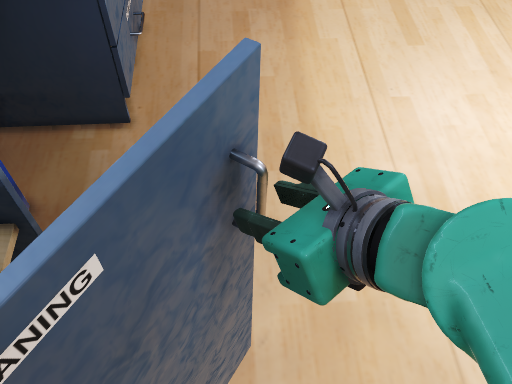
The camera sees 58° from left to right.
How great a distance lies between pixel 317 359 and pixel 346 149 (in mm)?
640

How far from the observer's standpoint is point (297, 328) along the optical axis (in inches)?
42.24

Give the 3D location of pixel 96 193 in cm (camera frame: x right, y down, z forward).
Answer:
(-9.5, 0.1, 27.7)

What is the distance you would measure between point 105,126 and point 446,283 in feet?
4.452

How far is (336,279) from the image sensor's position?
0.324m

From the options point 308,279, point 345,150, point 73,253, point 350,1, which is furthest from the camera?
point 350,1

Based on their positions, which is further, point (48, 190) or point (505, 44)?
point (505, 44)

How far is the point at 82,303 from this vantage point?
0.989ft

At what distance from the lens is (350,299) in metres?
1.118

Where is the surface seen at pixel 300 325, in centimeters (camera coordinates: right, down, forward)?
(10.3, 30.9, 107.7)

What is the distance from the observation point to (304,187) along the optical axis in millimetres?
421

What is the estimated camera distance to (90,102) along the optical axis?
1.378 m

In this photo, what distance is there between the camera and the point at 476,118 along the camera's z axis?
1498 mm

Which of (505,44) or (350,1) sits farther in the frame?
(350,1)

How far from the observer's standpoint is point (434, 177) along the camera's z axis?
53.10 inches

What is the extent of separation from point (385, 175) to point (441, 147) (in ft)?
3.831

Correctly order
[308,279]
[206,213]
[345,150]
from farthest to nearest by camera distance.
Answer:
[345,150] → [206,213] → [308,279]

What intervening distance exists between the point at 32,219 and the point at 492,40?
172.5 cm

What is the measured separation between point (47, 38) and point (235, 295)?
0.921m

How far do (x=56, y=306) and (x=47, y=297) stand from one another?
0.014 meters

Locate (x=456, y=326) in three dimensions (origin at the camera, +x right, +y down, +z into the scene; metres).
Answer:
(0.099, 0.067, 0.230)

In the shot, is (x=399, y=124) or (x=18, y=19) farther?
(x=399, y=124)

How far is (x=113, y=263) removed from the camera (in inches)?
12.37
